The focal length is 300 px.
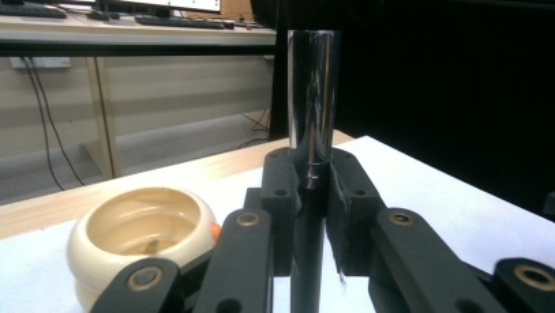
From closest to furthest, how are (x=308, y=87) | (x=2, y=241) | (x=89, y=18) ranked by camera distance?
(x=308, y=87), (x=2, y=241), (x=89, y=18)

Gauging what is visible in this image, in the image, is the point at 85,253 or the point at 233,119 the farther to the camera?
the point at 233,119

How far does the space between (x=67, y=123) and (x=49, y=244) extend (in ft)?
3.85

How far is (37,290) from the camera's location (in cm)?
26.1

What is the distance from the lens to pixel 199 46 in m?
1.10

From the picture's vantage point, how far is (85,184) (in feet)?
4.89

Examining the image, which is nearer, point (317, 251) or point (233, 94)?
point (317, 251)

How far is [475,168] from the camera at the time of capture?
3.289ft

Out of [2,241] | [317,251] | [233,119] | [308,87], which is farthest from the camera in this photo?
[233,119]

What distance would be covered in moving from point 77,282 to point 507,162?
3.692ft

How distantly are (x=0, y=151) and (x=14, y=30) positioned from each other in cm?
47.6

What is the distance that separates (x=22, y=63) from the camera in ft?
3.51

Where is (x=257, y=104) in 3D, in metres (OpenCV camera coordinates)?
(-0.137, -0.355, 1.995)

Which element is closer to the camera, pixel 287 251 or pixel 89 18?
pixel 287 251

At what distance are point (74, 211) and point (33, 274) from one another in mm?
121

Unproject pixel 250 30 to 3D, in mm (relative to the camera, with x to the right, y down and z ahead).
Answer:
(-164, -761, 1772)

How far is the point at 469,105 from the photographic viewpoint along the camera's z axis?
0.98 m

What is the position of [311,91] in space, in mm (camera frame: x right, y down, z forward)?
(9, -16, 75)

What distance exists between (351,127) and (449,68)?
51.3 centimetres

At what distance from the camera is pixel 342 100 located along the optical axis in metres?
1.45

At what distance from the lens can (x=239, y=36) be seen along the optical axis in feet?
5.39

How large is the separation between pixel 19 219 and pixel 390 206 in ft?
1.62

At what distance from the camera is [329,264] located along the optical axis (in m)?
0.33
